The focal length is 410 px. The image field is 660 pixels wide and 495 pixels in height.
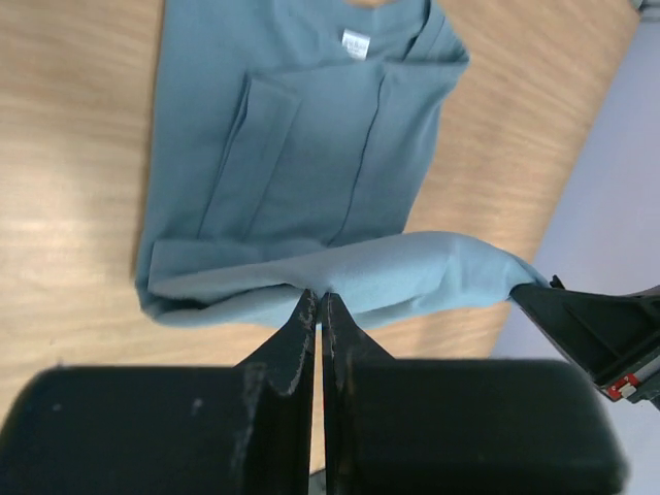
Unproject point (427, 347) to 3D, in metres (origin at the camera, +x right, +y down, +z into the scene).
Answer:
(0.141, 0.142, 0.591)

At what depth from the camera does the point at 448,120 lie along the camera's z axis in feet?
1.364

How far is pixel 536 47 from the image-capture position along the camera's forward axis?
457 mm

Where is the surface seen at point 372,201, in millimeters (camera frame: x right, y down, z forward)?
(39, -45, 380)

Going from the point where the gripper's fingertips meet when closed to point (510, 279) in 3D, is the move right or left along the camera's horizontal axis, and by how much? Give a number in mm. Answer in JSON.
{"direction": "right", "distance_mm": 140}

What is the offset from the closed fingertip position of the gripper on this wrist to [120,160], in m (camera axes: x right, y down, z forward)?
(-0.127, -0.073, 0.099)

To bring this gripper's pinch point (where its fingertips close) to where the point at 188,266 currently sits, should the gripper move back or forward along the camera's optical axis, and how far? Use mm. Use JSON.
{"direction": "forward", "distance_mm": 141}

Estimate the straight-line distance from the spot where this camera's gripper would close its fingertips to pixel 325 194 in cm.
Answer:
20.7

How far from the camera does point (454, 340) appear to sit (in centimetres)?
63.9

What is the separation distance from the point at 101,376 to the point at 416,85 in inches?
14.76

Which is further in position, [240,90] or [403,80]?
[403,80]

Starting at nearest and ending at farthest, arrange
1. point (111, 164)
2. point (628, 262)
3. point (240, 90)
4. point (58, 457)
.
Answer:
point (58, 457)
point (111, 164)
point (240, 90)
point (628, 262)

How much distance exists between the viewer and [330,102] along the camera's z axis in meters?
0.319

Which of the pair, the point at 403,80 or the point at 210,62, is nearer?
the point at 210,62

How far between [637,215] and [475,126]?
1.251 feet

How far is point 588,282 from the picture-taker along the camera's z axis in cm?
68.5

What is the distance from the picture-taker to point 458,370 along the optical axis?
1.35 inches

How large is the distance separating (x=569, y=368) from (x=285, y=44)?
0.294 metres

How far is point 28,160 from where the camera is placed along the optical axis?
221mm

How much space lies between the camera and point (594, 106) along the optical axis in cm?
60.2

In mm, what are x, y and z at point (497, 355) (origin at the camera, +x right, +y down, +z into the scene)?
(323, 205, 781)

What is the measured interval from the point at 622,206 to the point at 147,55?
711 mm

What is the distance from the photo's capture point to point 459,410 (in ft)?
0.105

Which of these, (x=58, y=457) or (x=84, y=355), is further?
(x=84, y=355)

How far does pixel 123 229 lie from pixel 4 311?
0.273ft

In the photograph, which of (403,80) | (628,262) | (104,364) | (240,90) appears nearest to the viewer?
(240,90)

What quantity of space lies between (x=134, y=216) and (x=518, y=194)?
1.639 feet
